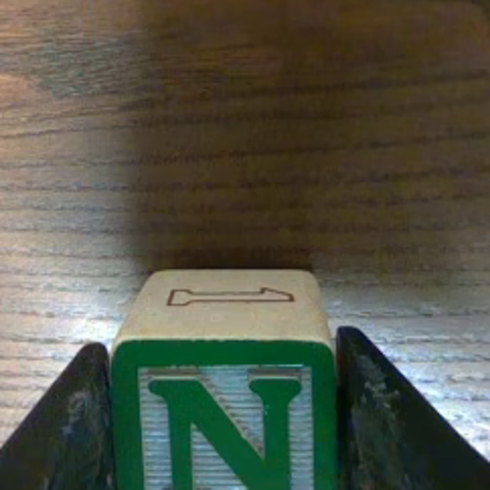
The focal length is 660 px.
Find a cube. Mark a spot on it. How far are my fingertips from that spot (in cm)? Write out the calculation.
Where the fingertips would meet: pixel (204, 396), depth ≈ 9.5 cm
Cube: pixel (223, 349), depth ≈ 8.4 cm
Ahead = object depth - fingertip depth = 8.4 - 9.5 = -1.1 cm
Right of the fingertips ≈ 0.3 cm
Down from the fingertips ≈ -1.0 cm
Straight-line distance = √(ahead² + right² + down²) = √((-1.1)² + 0.3² + (-1.0)²) = 1.5 cm
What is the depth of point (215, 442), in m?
0.084
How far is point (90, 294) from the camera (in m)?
0.124
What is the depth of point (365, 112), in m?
0.114
